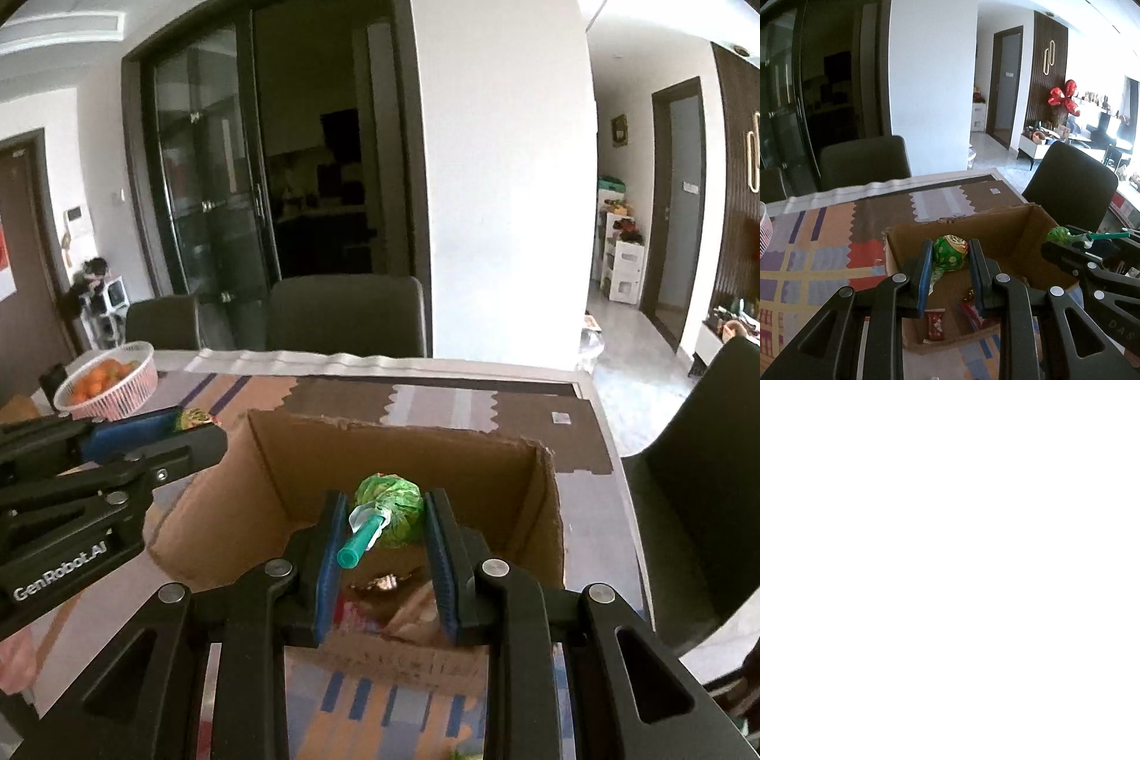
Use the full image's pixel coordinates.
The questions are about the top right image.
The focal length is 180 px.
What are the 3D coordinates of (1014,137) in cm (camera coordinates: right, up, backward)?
(98.4, 81.7, -255.7)

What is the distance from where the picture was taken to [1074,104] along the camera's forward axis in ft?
6.076

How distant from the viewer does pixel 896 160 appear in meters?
0.669

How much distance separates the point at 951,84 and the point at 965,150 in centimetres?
55.8

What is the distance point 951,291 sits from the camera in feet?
0.929

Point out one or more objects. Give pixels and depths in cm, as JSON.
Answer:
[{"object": "red foil balloon", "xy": [1065, 98], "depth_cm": 192.4}, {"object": "patterned table", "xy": [806, 263], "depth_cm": 29.3}, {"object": "green-wrapped lollipop", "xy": [951, 253], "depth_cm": 11.5}, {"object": "patterned tabletop", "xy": [815, 234], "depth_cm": 36.9}]

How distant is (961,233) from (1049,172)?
64.6 cm

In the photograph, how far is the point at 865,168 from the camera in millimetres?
637

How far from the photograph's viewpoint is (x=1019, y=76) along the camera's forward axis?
2.085m

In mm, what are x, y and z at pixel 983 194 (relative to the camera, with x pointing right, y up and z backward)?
(102, -13, -537)

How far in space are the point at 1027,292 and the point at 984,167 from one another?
2.291m

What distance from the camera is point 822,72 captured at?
192.5 cm

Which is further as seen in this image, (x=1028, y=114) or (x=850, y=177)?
(x=1028, y=114)

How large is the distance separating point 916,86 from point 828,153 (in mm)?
777

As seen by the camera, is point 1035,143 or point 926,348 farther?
point 1035,143

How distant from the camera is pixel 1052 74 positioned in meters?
1.832

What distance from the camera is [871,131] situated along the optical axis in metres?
1.339

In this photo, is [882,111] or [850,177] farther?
[882,111]
